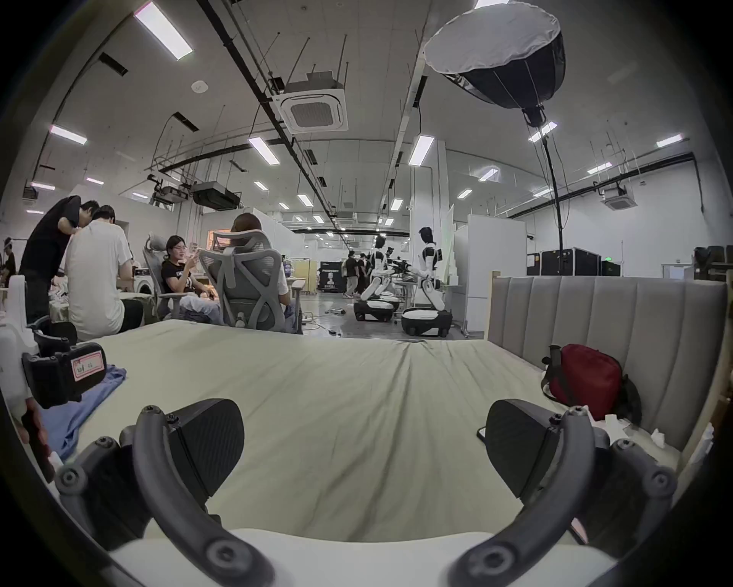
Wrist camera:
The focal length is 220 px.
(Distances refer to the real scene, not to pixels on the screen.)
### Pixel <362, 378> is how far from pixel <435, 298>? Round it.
That's roughly 2.6m.

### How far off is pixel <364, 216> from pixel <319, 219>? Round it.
Around 1.7m.

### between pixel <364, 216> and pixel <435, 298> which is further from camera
The farther one is pixel <364, 216>.

